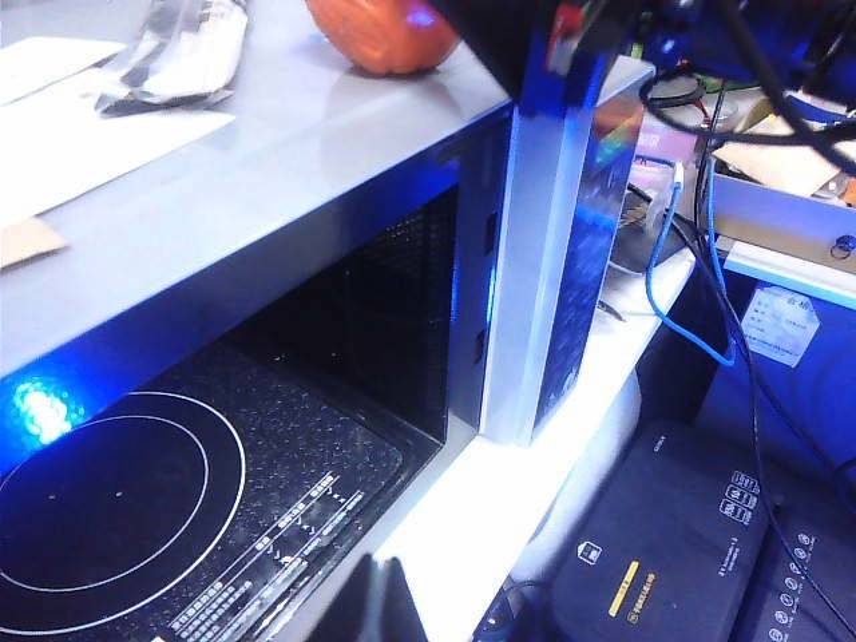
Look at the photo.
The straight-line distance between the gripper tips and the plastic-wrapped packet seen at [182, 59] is 9.3 inches.
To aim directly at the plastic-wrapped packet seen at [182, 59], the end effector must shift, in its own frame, up.
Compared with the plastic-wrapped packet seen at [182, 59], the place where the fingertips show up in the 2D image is lower.
